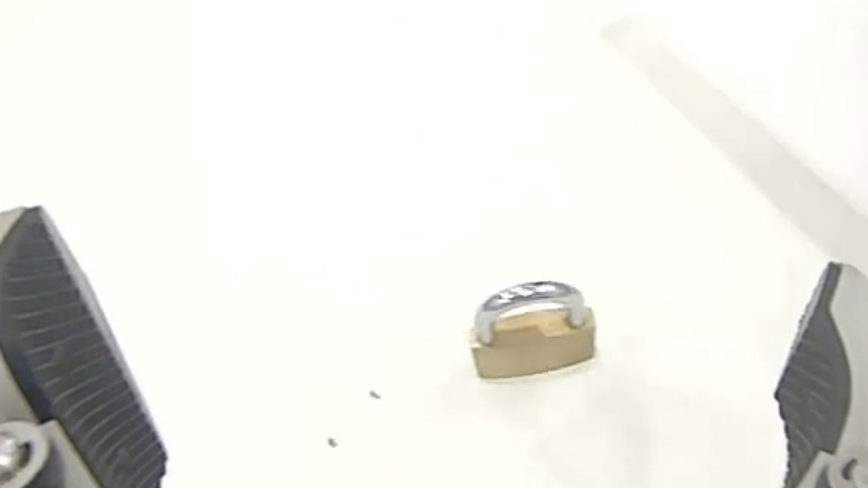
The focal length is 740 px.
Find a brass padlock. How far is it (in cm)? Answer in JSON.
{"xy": [532, 334], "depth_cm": 24.6}
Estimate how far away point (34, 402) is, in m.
0.086
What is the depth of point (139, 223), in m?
0.336
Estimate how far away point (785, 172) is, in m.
0.310
